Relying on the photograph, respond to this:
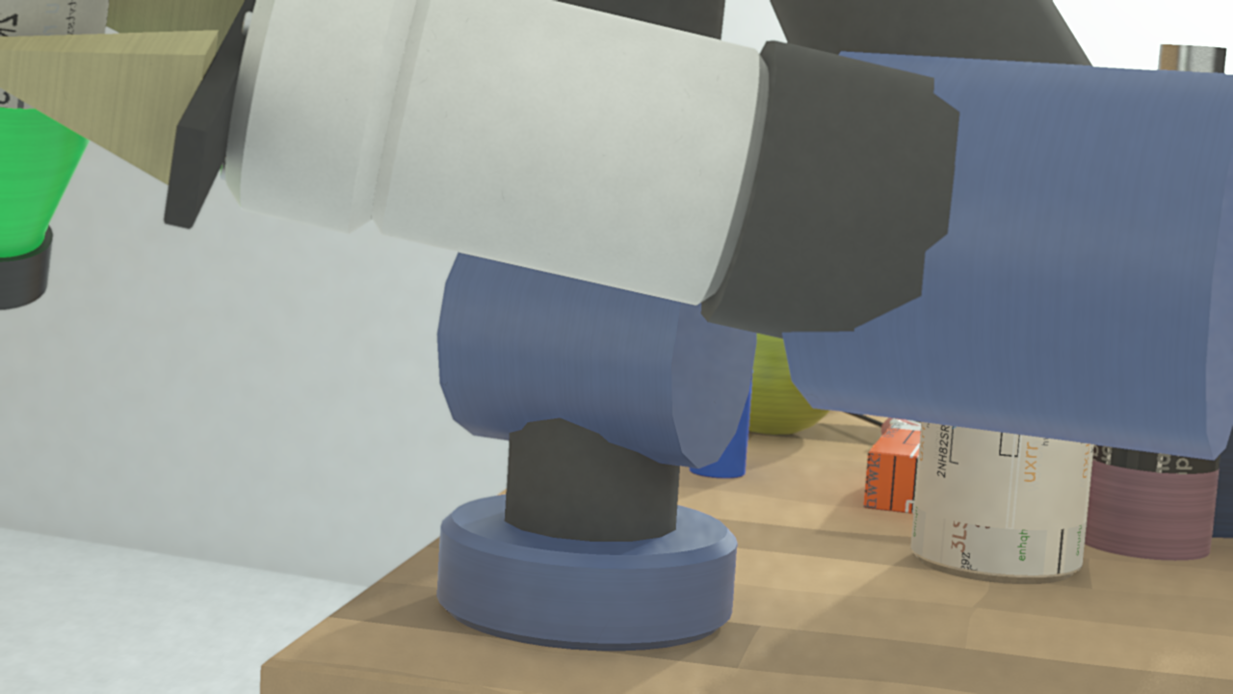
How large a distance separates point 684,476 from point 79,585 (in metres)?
3.00

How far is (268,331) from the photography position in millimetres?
3959

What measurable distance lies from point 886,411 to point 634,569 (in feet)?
0.86

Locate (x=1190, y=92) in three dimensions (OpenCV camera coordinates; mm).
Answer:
(122, -54, 432)

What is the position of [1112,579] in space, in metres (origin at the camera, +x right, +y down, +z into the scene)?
(0.214, 0.100, 0.879)

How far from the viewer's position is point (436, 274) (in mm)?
3821

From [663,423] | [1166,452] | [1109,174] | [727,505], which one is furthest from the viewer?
[727,505]

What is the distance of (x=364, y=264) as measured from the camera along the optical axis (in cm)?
387.1

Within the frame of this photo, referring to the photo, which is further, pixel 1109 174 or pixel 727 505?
pixel 727 505

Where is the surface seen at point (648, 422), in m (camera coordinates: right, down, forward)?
(0.011, 0.027, 0.717)

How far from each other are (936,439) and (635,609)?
0.20 meters

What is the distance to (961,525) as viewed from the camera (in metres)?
0.86

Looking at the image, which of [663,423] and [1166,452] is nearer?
[1166,452]

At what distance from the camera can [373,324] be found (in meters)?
3.88

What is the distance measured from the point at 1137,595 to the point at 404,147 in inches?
20.54

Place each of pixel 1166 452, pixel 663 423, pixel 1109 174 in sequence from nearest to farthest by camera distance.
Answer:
1. pixel 1109 174
2. pixel 1166 452
3. pixel 663 423

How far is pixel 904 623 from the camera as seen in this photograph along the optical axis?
787 millimetres

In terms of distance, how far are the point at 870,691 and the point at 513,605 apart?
12.9 cm

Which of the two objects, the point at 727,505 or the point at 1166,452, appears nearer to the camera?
the point at 1166,452

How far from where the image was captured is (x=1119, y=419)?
436mm

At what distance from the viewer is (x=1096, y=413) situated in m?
0.44

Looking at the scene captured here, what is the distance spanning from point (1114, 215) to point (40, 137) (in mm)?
230

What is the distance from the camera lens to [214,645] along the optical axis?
3.50 metres
